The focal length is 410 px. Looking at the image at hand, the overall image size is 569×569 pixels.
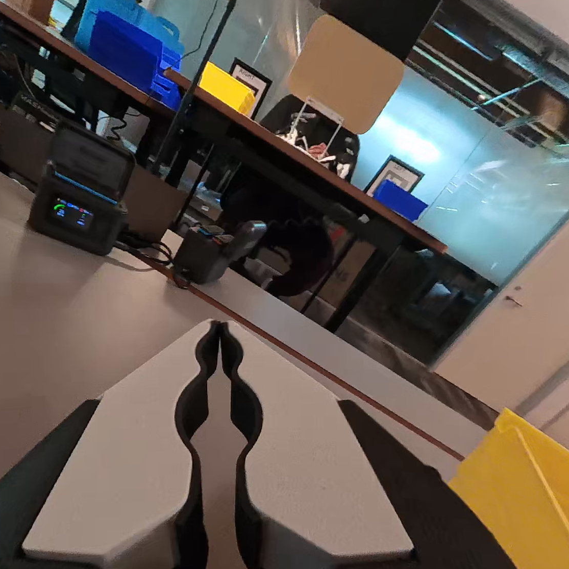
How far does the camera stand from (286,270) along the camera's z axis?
6.816 feet

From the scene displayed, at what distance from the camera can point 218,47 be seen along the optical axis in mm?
3641

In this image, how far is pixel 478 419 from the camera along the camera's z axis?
356.8 centimetres

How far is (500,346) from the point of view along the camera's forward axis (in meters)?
4.060

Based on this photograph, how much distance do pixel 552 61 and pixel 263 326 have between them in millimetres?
4050

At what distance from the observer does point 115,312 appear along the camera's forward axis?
31.0cm

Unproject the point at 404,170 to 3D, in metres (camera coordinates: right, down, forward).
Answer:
(0.633, -0.587, 2.598)

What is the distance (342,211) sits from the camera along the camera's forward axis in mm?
1688

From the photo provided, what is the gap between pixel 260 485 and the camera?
70 mm

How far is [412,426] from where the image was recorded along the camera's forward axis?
0.474 meters

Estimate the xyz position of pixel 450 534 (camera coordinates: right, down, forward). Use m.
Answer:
(0.027, 0.041, 0.065)

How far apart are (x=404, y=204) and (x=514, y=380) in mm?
3011

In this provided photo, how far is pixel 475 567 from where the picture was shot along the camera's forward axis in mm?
60

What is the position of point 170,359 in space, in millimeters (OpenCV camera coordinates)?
(-31, 21, 106)
